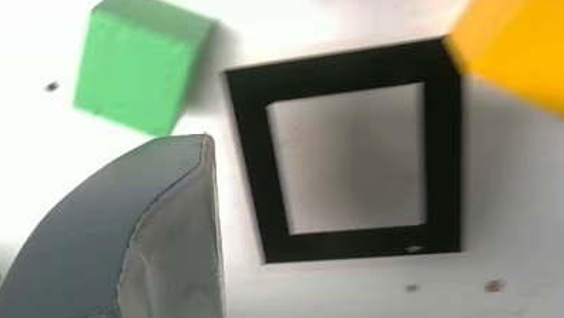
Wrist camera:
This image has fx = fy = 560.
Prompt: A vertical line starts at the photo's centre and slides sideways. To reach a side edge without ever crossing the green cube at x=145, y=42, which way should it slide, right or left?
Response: right

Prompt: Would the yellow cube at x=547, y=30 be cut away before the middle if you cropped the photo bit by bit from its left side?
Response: no

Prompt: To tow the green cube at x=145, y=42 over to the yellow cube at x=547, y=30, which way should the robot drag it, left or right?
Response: right

